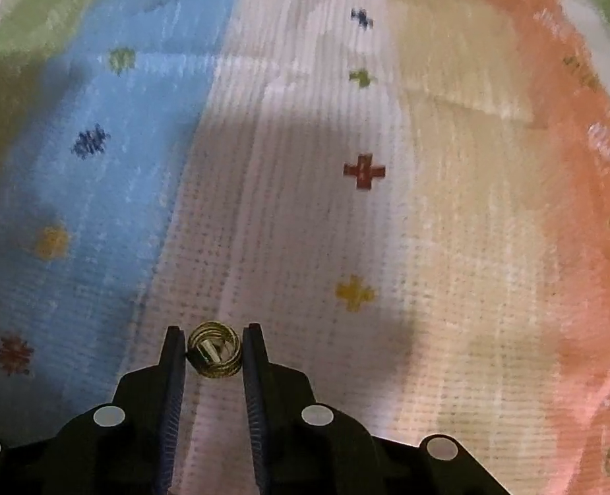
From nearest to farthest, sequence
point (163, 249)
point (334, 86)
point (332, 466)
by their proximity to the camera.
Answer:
point (332, 466) → point (163, 249) → point (334, 86)

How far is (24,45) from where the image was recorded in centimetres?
21.2

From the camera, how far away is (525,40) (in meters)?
0.254

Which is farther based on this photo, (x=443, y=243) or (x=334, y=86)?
(x=334, y=86)

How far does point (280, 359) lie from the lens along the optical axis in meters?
0.157

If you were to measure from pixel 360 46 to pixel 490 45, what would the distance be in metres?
0.106

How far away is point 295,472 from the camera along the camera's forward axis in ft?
0.226

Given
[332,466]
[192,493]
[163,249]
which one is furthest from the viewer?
[163,249]

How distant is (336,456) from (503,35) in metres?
0.305

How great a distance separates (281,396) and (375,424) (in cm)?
8.0

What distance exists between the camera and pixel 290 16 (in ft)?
0.741

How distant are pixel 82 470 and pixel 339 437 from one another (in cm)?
4.9

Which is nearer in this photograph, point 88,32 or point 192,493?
point 192,493

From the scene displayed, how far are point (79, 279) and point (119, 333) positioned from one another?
32 millimetres

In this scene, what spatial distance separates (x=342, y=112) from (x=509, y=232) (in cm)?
10.6

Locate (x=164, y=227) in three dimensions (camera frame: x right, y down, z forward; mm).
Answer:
(-62, -9, 173)

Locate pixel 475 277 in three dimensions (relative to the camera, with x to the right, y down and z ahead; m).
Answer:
(0.081, 0.014, 0.179)

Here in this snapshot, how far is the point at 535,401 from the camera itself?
162 mm

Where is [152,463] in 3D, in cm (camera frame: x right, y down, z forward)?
(-2.7, 4.2, 6.5)

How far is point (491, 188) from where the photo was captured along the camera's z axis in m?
0.197

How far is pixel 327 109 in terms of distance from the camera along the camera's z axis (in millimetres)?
202

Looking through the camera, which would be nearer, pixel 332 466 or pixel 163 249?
pixel 332 466

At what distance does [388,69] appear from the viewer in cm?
21.7
